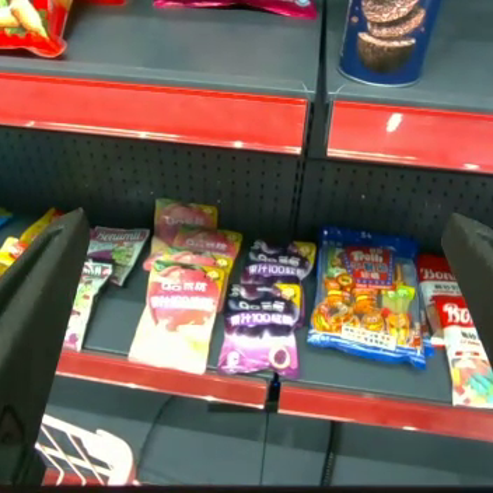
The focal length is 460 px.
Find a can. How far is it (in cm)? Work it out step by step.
Pixel: (392, 14)
Edge pixels: (344, 26), (427, 40)
Apparent span = √((427 - 344)² + (40 - 26)²) = 84 px
Real span ≈ 5.9 cm
Distance from the camera = focal length · real span / apparent span = 460 · 5.9 / 84 = 32.3 cm
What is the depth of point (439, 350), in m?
0.644
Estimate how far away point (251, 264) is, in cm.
73.6
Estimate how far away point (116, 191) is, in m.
0.786
